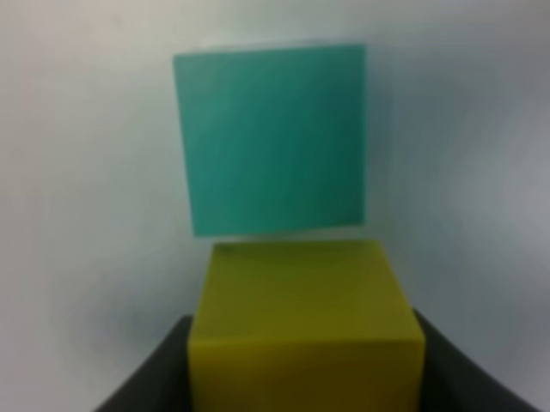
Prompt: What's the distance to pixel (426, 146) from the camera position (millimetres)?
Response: 153 millimetres from the camera.

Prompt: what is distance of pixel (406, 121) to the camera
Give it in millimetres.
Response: About 151 millimetres.

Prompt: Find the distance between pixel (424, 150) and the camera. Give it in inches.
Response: 6.1 inches or so.

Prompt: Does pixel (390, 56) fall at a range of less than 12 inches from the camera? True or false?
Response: True

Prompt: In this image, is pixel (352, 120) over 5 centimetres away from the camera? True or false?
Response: True

